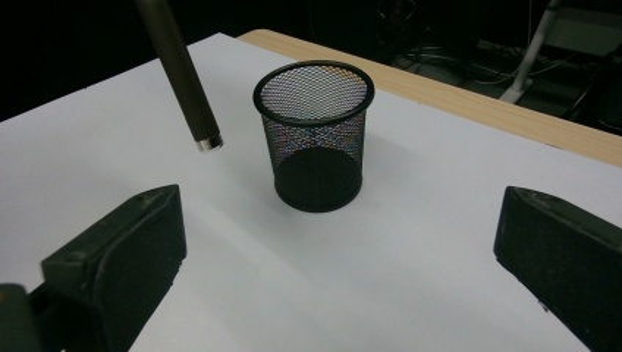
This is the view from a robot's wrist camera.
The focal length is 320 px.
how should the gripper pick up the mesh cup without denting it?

grip the sides gently

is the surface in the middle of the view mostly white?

yes, it's mostly white

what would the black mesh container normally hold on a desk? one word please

pens

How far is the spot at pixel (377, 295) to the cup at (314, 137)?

around 0.119 m

